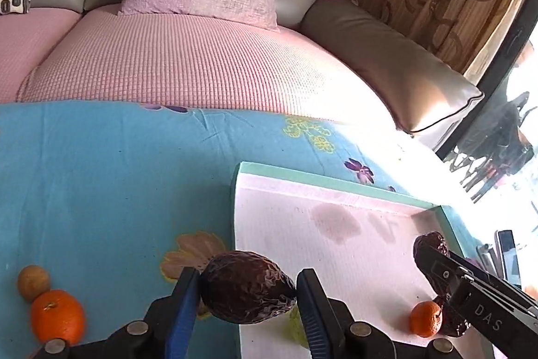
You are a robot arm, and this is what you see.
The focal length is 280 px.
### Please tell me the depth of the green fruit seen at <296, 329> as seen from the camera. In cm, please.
~17.6cm

